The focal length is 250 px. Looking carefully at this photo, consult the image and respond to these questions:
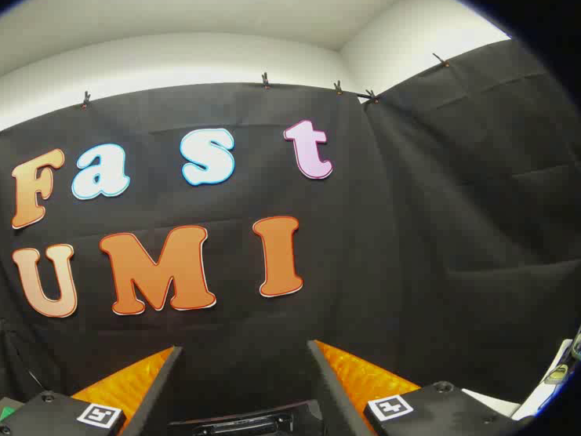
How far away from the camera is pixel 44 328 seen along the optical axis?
0.47m

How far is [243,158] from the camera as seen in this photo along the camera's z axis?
916mm

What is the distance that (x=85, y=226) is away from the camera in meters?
0.62

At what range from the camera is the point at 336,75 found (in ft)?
4.59

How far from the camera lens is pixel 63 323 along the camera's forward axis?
1.695 feet

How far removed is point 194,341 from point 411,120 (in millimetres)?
1485

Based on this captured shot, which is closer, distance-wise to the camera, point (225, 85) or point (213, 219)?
point (213, 219)

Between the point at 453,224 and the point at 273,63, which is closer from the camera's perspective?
the point at 453,224

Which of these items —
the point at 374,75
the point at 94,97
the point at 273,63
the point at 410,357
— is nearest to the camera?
the point at 94,97

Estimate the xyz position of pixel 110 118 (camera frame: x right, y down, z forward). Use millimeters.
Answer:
(-674, -485, 730)

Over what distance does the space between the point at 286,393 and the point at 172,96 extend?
149.9 cm

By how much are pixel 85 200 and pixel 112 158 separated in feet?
0.66

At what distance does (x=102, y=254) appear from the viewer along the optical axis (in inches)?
24.96

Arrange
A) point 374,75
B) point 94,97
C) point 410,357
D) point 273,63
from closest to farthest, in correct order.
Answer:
point 94,97 < point 410,357 < point 273,63 < point 374,75

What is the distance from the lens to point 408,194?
1085 mm

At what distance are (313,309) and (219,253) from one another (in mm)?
426

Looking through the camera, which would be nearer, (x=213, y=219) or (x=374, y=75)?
(x=213, y=219)

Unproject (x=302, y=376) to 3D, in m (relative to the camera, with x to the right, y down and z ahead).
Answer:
(0.082, 0.719, 0.828)

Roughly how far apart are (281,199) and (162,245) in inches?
18.07

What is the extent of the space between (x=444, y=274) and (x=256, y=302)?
820 millimetres

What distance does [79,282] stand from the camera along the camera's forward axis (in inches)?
22.75

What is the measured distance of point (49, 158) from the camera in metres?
0.58

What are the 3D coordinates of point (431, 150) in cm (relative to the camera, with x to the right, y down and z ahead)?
(70.1, -38.6, 104.2)
